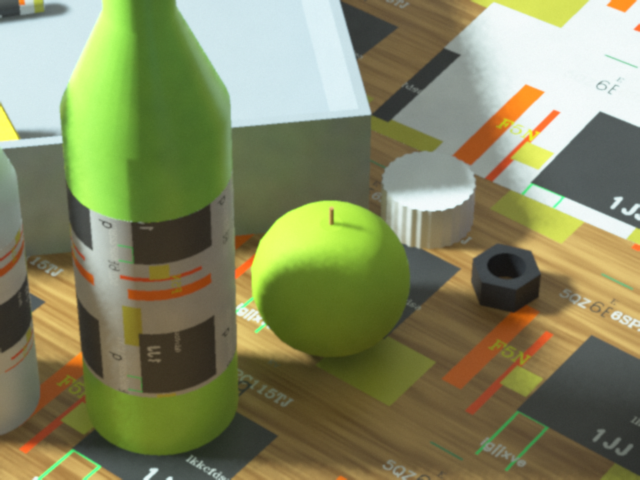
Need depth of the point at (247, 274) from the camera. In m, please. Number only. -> 1.173
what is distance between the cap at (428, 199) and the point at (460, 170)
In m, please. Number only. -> 0.031
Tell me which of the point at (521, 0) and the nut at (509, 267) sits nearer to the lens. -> nut at (509, 267)
